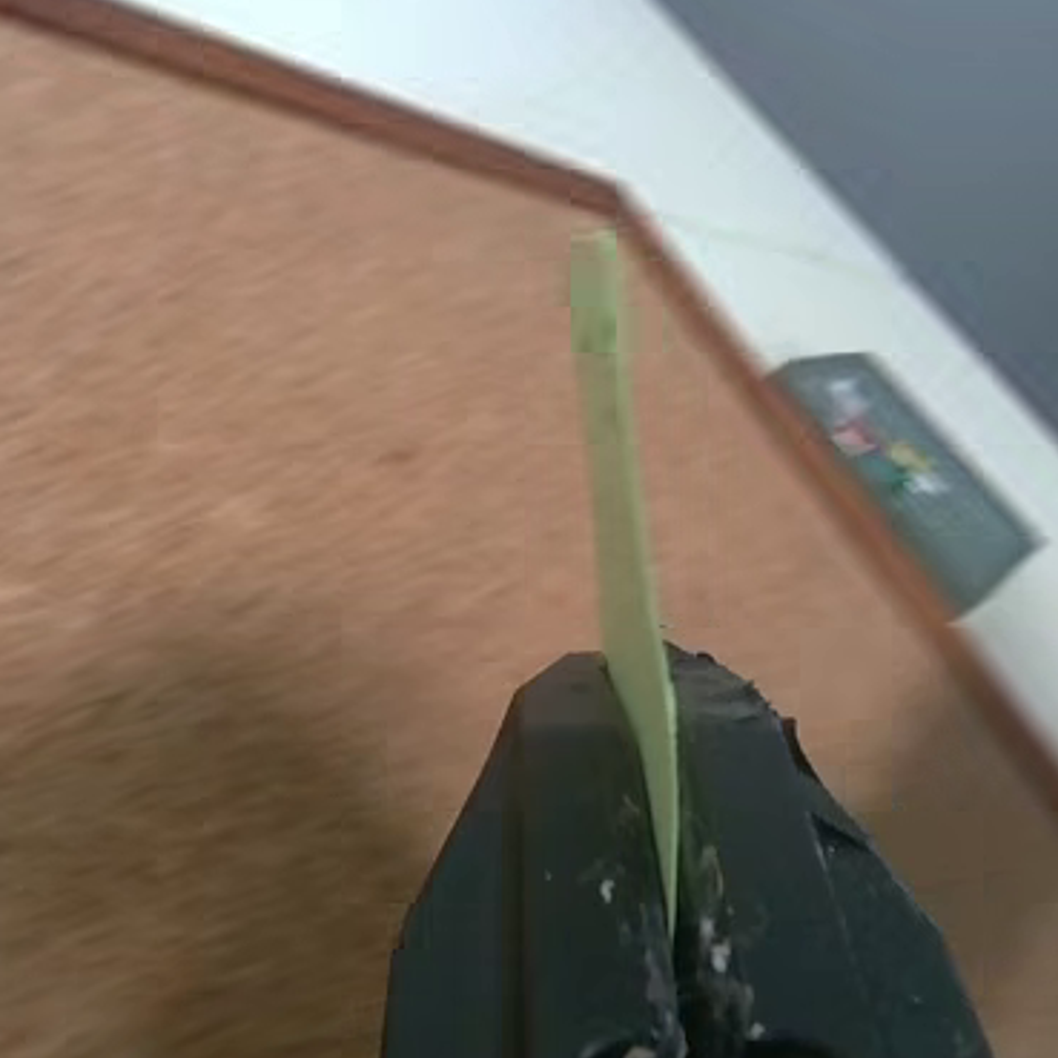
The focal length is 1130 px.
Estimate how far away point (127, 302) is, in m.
0.158
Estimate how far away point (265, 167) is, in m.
0.208
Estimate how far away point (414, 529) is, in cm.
16.5
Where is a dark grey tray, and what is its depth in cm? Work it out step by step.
Pixel: (916, 445)
Opposite edges: (813, 356), (1002, 583)
Span in the image = sqrt((1002 - 813)^2 + (583 - 356)^2) = 295 px
True span ≈ 9.4 cm
Depth = focal length * true span / span in the image = 1130 * 9.4 / 295 = 36.0 cm
